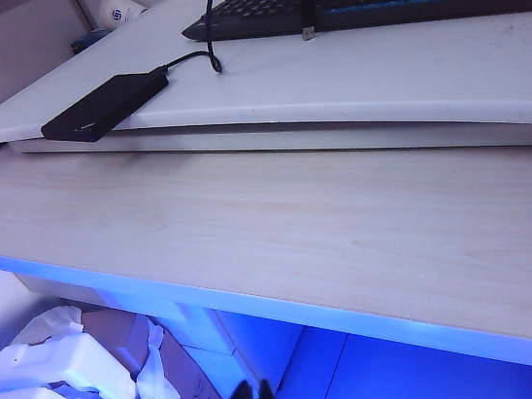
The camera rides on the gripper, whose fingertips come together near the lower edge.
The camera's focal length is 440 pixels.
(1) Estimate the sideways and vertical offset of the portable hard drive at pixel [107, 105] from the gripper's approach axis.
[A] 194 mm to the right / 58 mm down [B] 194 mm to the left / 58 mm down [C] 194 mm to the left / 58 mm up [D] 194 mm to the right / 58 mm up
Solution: B
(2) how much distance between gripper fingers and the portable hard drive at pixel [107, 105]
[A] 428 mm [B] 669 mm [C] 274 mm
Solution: A
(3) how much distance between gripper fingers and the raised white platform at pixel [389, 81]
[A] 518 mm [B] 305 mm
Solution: B
